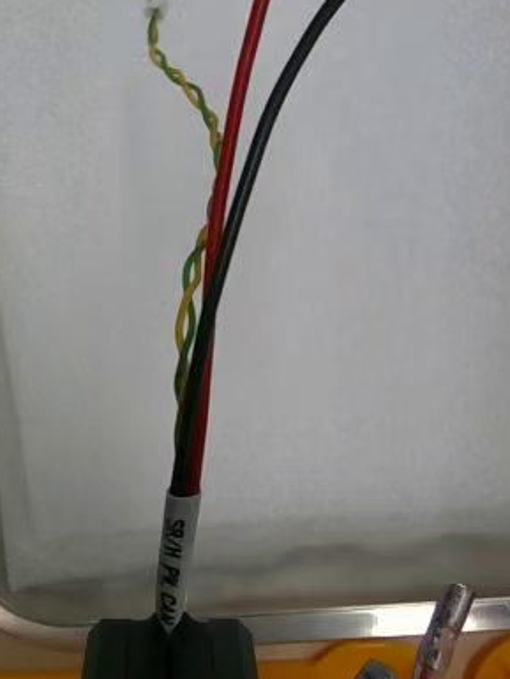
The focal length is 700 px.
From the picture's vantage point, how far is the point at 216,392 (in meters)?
0.22

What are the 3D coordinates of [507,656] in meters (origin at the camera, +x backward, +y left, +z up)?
(-0.260, -0.087, -0.111)

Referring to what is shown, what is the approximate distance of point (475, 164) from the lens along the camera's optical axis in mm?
201

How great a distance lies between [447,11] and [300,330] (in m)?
0.10

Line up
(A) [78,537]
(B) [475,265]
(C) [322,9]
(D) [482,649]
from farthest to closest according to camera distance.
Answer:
(D) [482,649] → (A) [78,537] → (B) [475,265] → (C) [322,9]

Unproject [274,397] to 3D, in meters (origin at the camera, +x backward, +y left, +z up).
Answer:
(-0.221, -0.006, -0.018)

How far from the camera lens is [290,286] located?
0.21 metres

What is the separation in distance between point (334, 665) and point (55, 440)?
0.424 ft

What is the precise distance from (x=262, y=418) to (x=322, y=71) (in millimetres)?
105

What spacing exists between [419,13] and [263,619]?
180 millimetres

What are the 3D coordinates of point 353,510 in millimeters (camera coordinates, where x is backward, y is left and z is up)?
(-237, -32, -56)

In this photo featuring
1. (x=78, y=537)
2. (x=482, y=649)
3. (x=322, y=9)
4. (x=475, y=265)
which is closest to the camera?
(x=322, y=9)

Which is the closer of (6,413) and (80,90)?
(80,90)

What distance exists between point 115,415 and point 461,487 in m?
0.11

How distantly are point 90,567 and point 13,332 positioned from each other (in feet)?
0.28

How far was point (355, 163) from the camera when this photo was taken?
0.20 m

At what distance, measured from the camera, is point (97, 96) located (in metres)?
0.19

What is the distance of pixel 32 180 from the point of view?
193mm

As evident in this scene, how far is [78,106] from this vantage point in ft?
0.61

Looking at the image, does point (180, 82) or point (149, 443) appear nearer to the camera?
point (180, 82)

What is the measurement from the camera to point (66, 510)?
230mm

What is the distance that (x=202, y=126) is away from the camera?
0.628ft

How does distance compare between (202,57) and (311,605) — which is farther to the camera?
(311,605)
